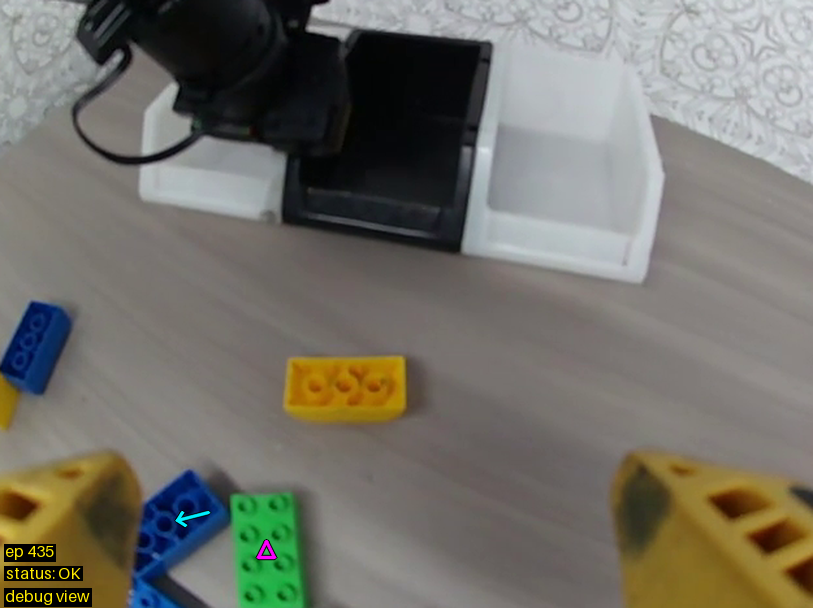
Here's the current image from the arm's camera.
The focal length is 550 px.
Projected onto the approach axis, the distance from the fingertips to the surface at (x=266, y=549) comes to 7 centimetres.
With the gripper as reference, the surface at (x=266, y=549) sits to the left.
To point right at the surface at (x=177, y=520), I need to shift 11 centimetres left and 16 centimetres down.
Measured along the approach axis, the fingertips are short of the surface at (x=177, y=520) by 8 centimetres.
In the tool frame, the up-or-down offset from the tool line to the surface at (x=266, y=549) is 16 centimetres down.
